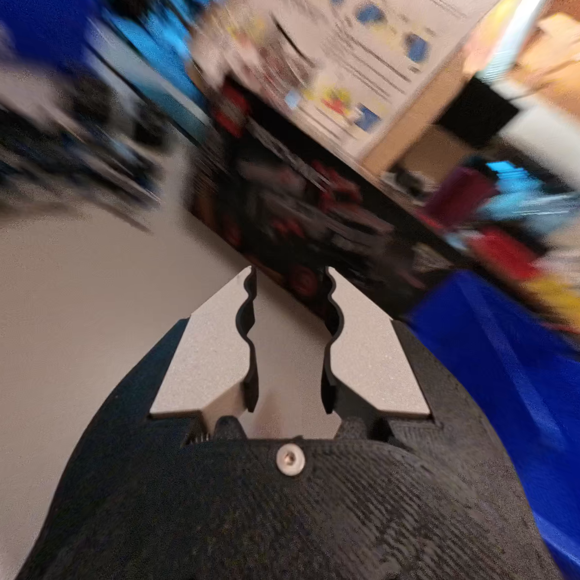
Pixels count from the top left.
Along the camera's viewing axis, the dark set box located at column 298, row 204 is 23.0cm out.
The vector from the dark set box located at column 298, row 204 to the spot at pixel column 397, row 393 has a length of 19.8cm.
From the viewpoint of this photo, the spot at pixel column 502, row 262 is 132.6cm away.
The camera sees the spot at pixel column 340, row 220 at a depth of 22.1cm.
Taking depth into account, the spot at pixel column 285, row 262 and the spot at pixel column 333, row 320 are 16.9cm apart.
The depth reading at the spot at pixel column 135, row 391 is 6.6cm.
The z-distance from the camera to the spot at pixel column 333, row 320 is 10.2cm.
